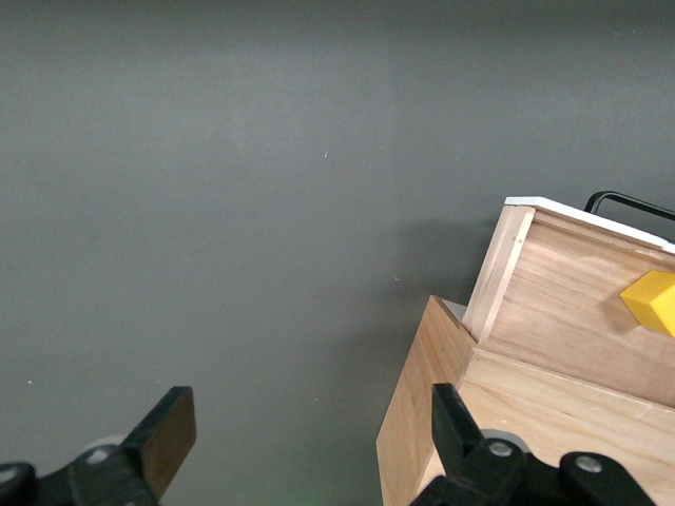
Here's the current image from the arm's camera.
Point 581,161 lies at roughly 22.4 inches from the camera.
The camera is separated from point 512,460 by 4.0 inches.
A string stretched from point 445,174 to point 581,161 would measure 7.5 inches.
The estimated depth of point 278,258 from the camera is 23.7 inches.
